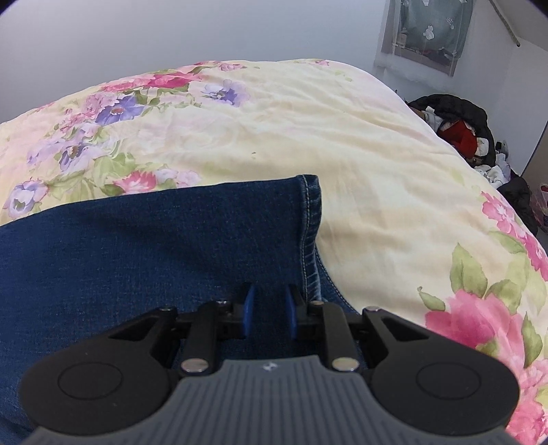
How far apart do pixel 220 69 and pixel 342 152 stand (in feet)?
1.27

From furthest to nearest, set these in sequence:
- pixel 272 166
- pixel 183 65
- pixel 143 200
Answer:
1. pixel 183 65
2. pixel 272 166
3. pixel 143 200

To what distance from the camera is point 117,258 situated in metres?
0.15

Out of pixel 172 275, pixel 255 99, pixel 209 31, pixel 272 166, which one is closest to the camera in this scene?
pixel 172 275

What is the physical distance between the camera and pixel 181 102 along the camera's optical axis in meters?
0.36

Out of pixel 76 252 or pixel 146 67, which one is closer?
pixel 76 252

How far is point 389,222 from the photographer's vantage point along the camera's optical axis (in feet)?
0.65

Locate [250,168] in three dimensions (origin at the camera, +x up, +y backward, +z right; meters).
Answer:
(0.057, -0.235, -0.018)

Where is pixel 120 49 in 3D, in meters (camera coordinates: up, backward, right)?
(1.188, -1.150, -0.988)

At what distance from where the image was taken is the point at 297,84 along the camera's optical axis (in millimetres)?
412

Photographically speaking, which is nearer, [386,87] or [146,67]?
[386,87]

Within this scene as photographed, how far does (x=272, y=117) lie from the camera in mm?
320

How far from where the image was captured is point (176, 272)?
13.0cm

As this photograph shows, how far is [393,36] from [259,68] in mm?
1607

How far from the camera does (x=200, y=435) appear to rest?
0.03 m

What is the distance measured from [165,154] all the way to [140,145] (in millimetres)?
49

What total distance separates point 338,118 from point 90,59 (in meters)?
1.85

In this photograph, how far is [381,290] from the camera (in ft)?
0.53

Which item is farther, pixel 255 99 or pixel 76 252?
pixel 255 99

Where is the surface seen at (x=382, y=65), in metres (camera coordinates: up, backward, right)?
(1.213, -1.485, 0.823)

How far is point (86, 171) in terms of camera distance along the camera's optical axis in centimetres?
22.7

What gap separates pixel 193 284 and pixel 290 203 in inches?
2.64

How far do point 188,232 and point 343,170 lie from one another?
0.17 m
